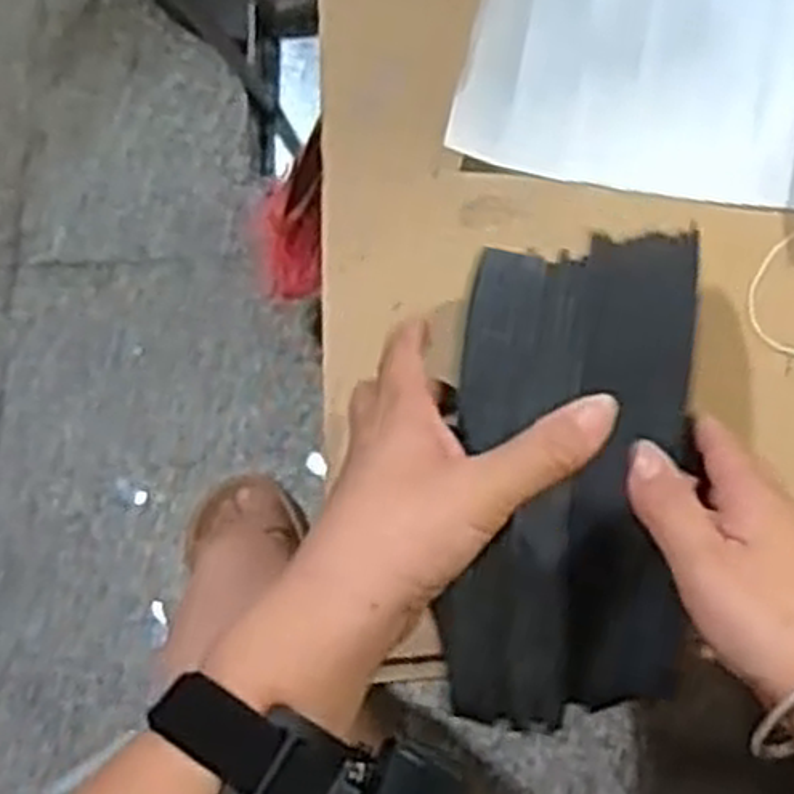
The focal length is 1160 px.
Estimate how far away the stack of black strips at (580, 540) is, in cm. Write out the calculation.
Endpoints: (592, 236), (555, 729)
Actual size ≈ 20.2 cm
Size in the image = √((592 − 555)² + (729 − 236)²) = 494 px
Depth = focal length × actual size ÷ size in the image = 1160 × 20.2 ÷ 494 = 47.4 cm
